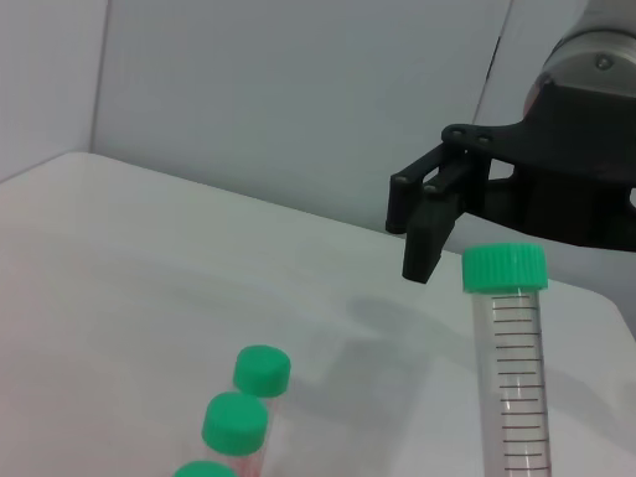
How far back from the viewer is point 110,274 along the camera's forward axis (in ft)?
1.882

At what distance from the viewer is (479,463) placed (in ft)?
1.518

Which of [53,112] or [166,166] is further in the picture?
[166,166]

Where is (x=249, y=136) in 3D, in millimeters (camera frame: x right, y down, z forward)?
(-72, -108, 800)

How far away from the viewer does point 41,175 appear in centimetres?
72.1

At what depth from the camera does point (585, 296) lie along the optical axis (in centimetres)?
77.4

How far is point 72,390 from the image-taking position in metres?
0.435

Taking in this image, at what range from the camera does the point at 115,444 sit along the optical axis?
1.321 feet

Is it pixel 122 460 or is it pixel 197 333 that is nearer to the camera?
pixel 122 460

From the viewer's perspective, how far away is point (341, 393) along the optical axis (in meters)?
0.497

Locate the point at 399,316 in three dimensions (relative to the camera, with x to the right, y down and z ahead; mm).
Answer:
(68, 65, 626)

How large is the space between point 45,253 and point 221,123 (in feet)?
0.903

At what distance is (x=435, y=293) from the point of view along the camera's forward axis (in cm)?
69.0

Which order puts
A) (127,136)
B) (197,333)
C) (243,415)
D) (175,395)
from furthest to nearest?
(127,136)
(197,333)
(175,395)
(243,415)

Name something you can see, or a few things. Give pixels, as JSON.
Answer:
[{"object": "tube", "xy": [513, 402]}]

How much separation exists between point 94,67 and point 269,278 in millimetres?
319

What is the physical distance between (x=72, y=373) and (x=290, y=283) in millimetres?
225

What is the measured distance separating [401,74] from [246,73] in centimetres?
15.8
